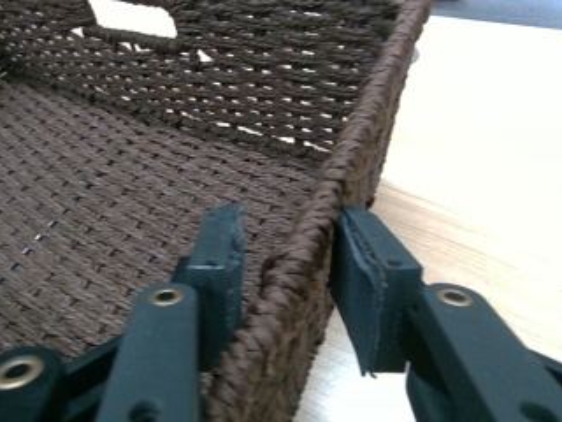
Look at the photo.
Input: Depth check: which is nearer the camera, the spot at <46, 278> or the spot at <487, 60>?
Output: The spot at <46, 278>
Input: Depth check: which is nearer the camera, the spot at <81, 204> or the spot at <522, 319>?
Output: The spot at <522, 319>
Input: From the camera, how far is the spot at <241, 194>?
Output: 23.0 cm
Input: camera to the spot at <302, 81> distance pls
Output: 22.1 cm
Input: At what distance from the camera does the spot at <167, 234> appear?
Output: 21.3 cm
